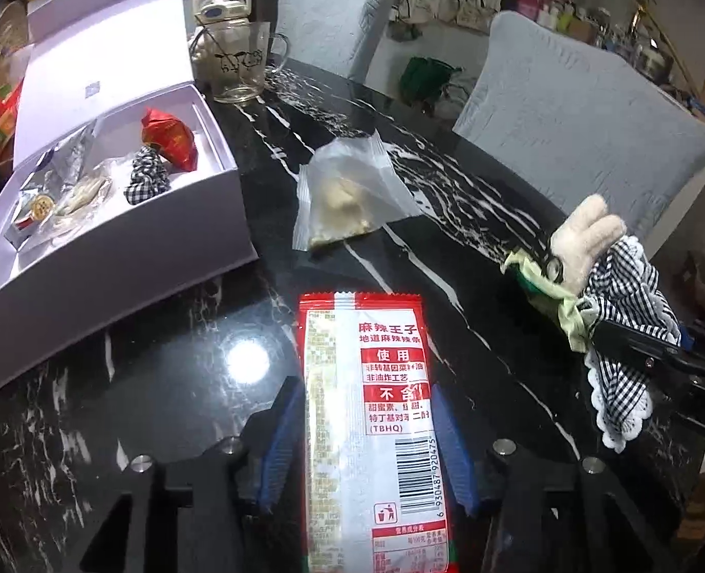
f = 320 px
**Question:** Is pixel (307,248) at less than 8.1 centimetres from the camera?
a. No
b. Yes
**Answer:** a

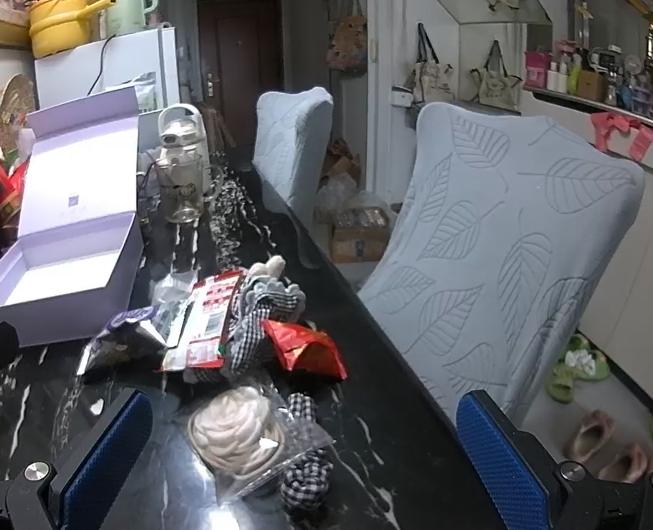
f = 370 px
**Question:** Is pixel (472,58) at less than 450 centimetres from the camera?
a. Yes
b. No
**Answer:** a

